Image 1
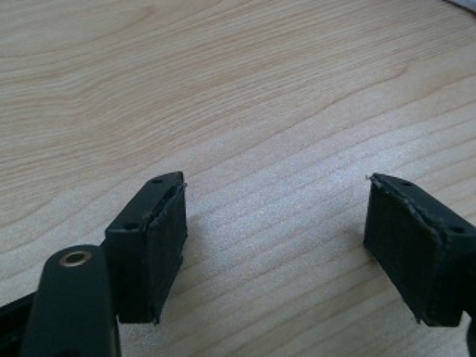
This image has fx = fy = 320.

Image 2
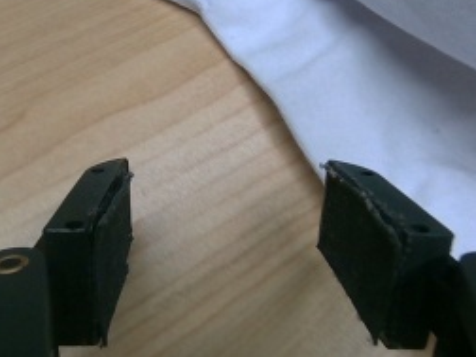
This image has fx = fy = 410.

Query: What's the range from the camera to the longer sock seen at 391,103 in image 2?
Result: 12.7 centimetres
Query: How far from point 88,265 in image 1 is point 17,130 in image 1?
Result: 9.9 centimetres
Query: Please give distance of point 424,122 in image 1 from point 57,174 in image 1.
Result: 14.5 centimetres
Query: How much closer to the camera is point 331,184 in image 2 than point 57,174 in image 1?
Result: 3.0 centimetres
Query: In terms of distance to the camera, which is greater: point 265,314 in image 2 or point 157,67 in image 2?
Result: Point 157,67 in image 2
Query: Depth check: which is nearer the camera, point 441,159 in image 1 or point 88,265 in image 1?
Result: Point 88,265 in image 1
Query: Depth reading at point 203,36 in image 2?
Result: 14.6 centimetres
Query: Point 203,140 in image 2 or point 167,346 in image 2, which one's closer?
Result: Point 167,346 in image 2
